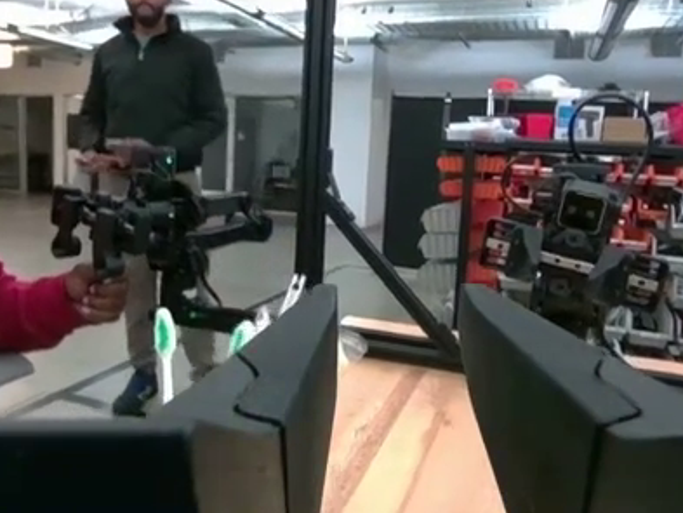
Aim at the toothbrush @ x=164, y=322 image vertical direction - down
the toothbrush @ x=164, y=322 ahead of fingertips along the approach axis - 24.7 centimeters
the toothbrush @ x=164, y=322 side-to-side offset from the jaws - 13.7 centimeters to the left
